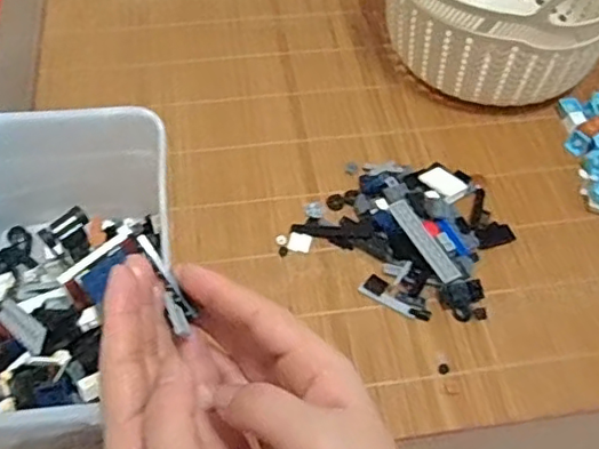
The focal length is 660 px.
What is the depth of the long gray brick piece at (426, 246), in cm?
51.9
